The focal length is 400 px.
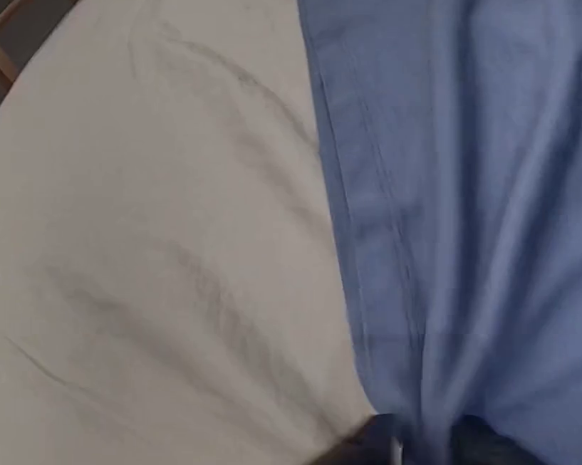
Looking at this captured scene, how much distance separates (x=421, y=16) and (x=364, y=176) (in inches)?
4.88

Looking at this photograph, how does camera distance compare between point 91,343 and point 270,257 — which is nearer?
point 270,257

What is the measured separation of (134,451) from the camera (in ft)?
0.541

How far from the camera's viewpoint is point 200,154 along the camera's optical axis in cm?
24.0

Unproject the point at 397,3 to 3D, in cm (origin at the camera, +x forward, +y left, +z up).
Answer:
(23.6, -6.1, 15.3)

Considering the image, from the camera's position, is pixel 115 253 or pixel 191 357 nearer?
pixel 191 357

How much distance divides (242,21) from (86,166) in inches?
6.65

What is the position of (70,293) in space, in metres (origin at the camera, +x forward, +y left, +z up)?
(0.237, 0.142, -0.035)

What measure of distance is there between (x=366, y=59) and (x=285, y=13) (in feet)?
0.372

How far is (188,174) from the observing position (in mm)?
235

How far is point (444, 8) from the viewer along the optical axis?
20.7 centimetres

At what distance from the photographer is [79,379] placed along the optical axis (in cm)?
20.0

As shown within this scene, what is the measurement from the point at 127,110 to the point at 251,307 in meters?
0.233

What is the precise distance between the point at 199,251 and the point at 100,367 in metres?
0.083

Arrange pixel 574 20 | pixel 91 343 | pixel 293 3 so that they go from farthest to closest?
1. pixel 293 3
2. pixel 91 343
3. pixel 574 20

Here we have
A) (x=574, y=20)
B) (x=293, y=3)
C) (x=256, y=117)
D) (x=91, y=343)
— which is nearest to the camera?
(x=574, y=20)

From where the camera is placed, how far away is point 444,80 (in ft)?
0.569

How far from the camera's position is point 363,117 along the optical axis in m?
0.195

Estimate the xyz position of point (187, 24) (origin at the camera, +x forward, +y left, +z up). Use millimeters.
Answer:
(365, 112, 198)

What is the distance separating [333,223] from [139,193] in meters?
0.139

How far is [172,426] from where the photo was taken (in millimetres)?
162

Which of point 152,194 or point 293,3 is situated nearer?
point 152,194

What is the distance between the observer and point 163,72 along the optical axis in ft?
1.070
